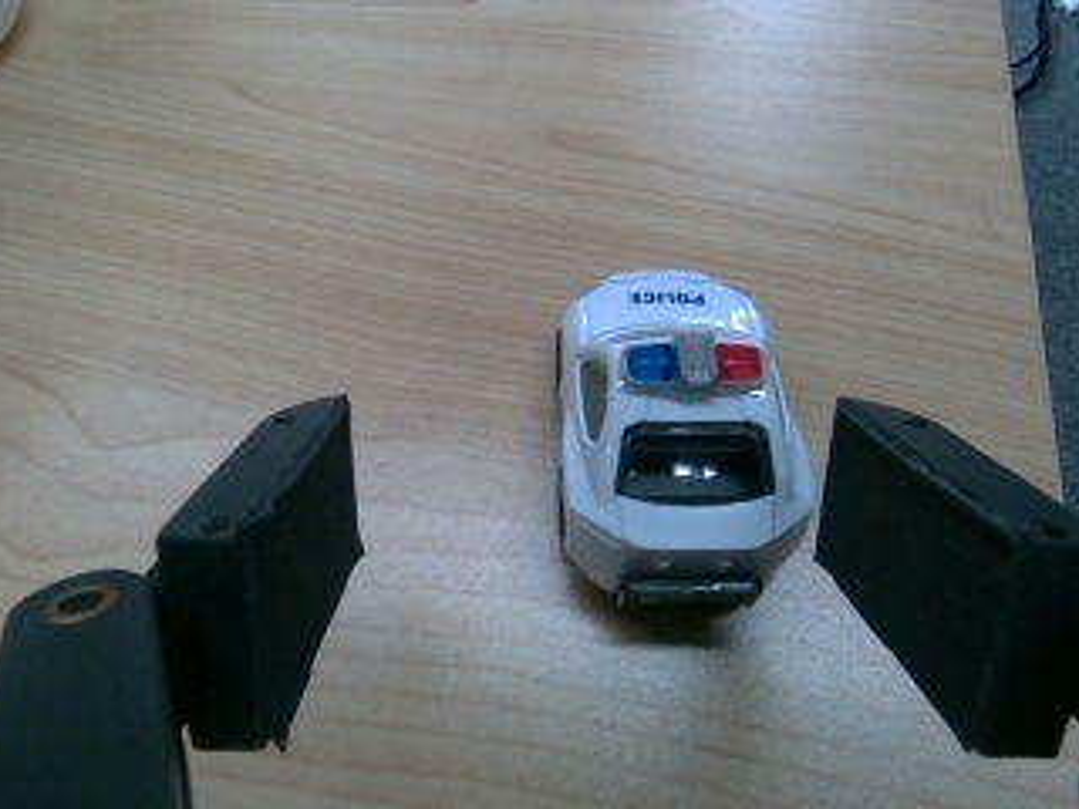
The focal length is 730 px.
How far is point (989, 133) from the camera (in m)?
0.19
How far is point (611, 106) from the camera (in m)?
0.20
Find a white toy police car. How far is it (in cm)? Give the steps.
Pixel: (679, 443)
Endpoints: (565, 441), (801, 435)
Size in the image = sqrt((801 - 565)^2 + (441 - 435)^2) = 236 px
Real size ≈ 3.7 cm
Depth = focal length * real size / size in the image = 730 * 3.7 / 236 = 11.4 cm
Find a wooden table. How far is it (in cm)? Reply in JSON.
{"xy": [322, 203], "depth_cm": 18.2}
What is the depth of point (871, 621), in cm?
9.0
